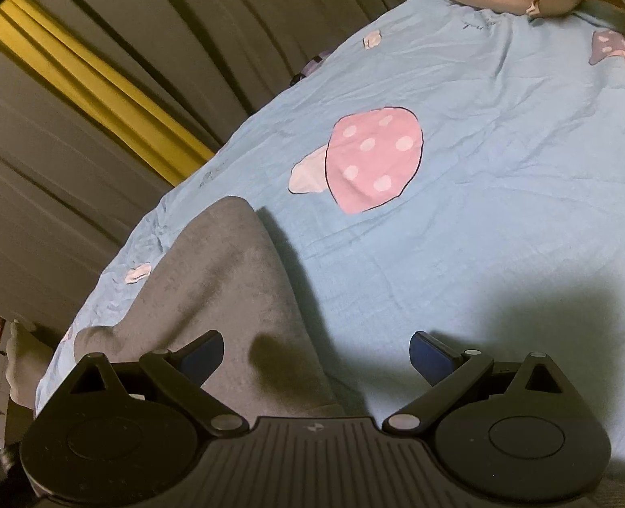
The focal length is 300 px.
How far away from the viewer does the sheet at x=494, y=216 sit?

17.4 cm

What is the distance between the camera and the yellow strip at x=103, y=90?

79.2 cm

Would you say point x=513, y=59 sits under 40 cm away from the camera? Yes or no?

yes

